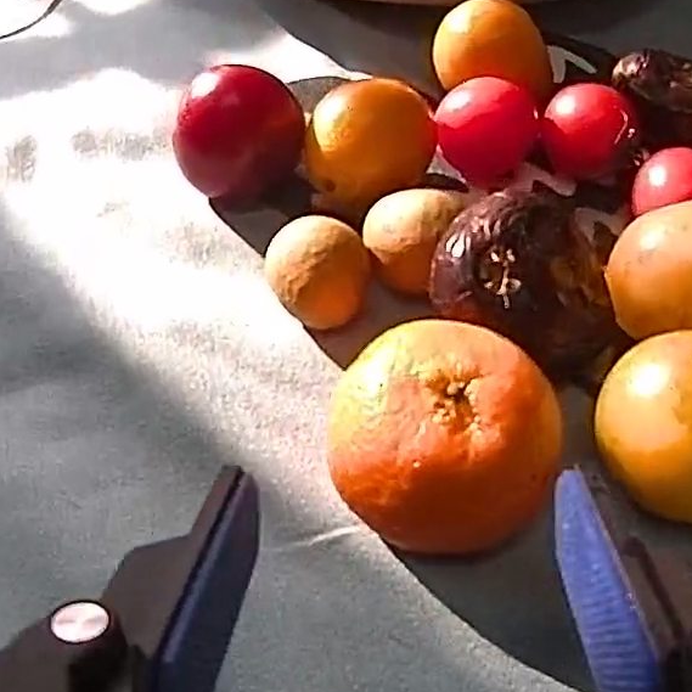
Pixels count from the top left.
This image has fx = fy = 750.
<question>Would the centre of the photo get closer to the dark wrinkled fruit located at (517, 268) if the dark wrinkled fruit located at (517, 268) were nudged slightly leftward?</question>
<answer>yes</answer>
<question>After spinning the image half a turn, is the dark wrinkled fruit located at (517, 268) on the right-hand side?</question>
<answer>no</answer>
